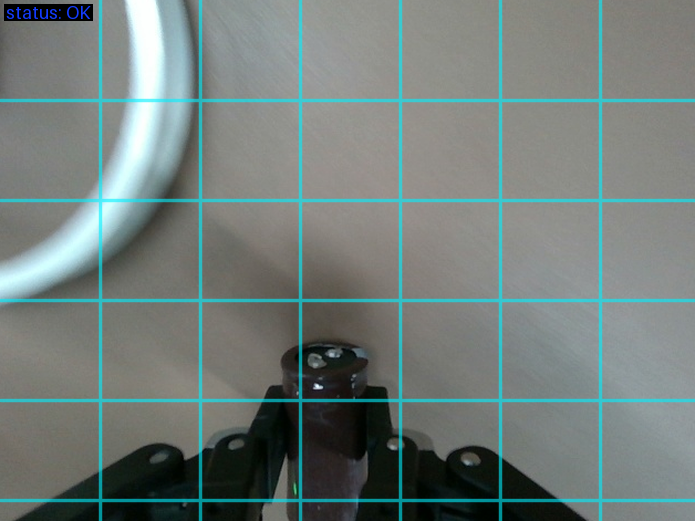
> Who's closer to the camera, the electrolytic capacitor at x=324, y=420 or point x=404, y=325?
the electrolytic capacitor at x=324, y=420
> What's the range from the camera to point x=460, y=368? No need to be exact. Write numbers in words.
seventeen centimetres
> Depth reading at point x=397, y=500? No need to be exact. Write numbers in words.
nine centimetres
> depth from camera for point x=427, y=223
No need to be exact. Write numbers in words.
sixteen centimetres
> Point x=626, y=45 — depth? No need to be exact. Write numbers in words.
fourteen centimetres
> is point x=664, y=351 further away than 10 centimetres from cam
yes
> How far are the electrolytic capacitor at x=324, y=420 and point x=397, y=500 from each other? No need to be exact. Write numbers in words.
five centimetres
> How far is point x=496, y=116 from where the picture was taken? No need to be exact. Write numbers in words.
fifteen centimetres
